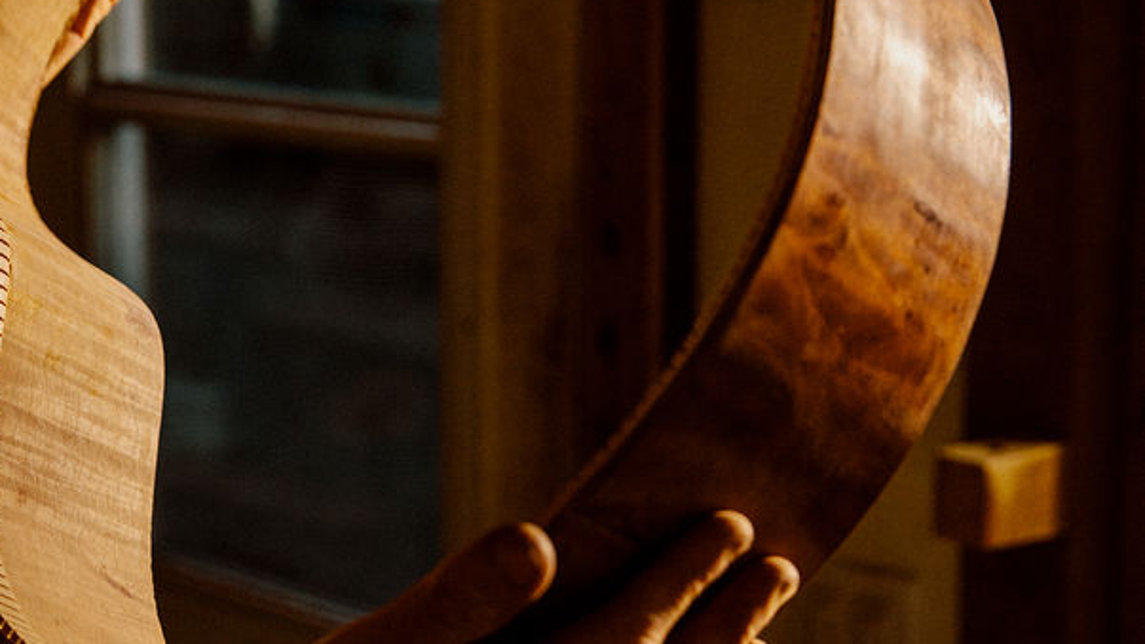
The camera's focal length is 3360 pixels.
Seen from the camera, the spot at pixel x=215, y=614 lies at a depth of 2.56 m.
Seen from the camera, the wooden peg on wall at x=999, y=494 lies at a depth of 1.82 m.
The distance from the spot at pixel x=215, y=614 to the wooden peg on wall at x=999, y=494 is 0.88 m.
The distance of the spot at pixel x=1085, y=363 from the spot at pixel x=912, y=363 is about 0.80 m.
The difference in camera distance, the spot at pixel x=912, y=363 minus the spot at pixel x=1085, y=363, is -0.77 m.
